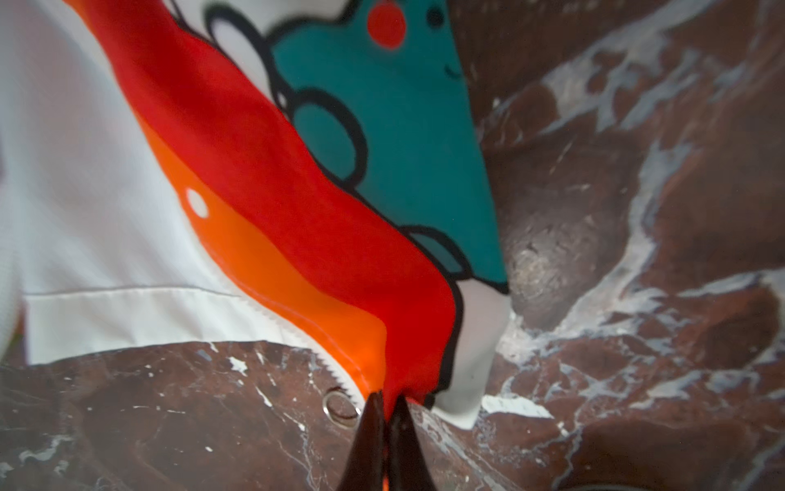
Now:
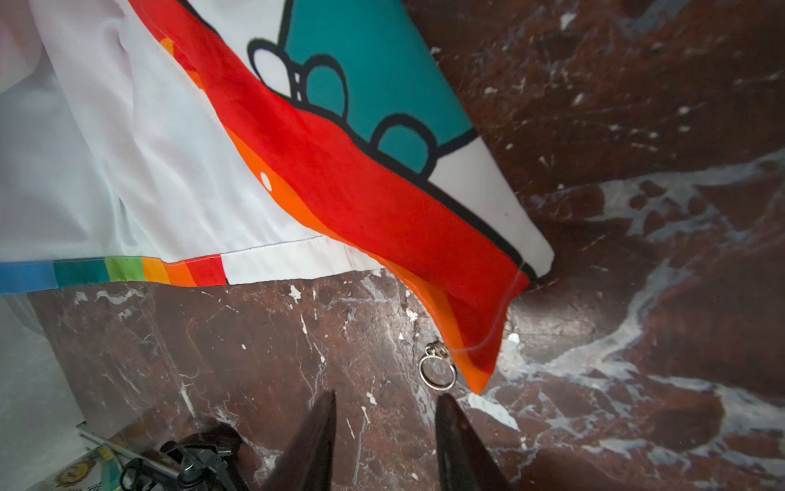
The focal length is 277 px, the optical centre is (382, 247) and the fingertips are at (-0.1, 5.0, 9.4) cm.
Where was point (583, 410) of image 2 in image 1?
[617, 365]
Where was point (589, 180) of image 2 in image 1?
[528, 80]
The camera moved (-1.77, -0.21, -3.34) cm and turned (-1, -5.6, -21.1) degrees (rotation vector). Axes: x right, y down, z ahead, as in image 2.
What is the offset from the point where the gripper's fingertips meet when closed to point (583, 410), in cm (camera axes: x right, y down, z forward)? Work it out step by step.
Match in image 1: (617, 365)
Lens distortion: small, but non-square pixels can throw off triangulation
Depth by eye ≈ 12.6 cm
Right of the camera ≈ 9.2 cm
Down from the camera ≈ 7.0 cm
Offset = (right, down, depth) - fingertips = (9.2, 7.0, 12.6) - (-0.1, 5.0, 9.4) = (9.3, 2.0, 3.2) cm
If I closed now, would that point be between the fingertips? no
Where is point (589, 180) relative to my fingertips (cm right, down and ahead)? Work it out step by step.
Match in image 1: (528, 80)
Lens distortion: small
Without the rotation = (528, 80) rotated by (1, 5.6, 21.1) degrees = (623, 136)
Shift in y = 136 - 180 = -44 px
Pixels from centre = 136 - 247 = -111 px
Depth = (focal length · move down - pixels from centre · move ahead) / shift = (277 · (-0.21) - (-111) · (-3.34)) / (-44) = (-58.17 - 370.74) / (-44) = -428.91 / (-44) = 9.7 cm
Right of the camera ≈ 7.3 cm
Down from the camera ≈ -2.2 cm
Offset = (right, down, depth) - fingertips = (7.3, -2.2, 9.7) - (-0.1, 5.0, 9.4) = (7.4, -7.2, 0.3) cm
If I closed now, would that point be between the fingertips? no
